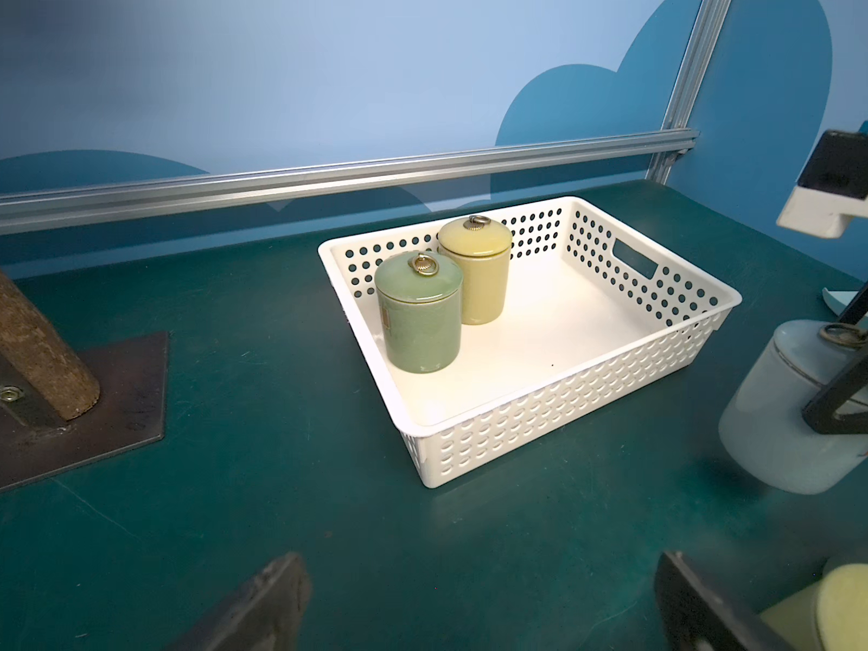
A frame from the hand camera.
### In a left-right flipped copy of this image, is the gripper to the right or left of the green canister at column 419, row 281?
Left

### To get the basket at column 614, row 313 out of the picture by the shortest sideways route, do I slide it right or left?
Right

